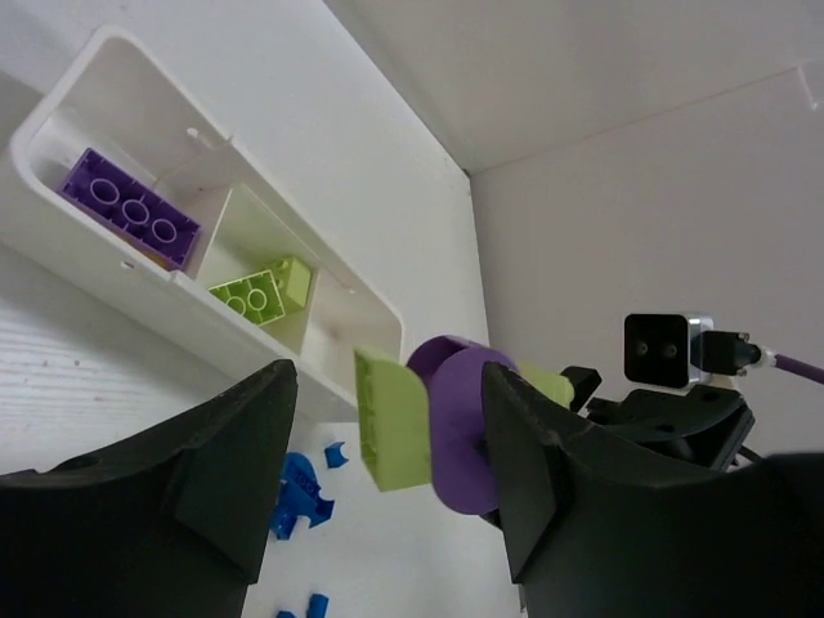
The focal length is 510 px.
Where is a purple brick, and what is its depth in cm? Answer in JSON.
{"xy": [98, 187], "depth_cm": 24.3}
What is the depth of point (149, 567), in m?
0.065
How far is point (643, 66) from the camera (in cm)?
69.5
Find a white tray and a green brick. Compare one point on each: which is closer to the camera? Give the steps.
White tray: at (116, 103), depth ≈ 24.8 cm
Green brick: at (393, 402), depth ≈ 16.8 cm
Comparison: 16.8 < 24.8
Closer to the camera: green brick
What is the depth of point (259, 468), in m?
0.112
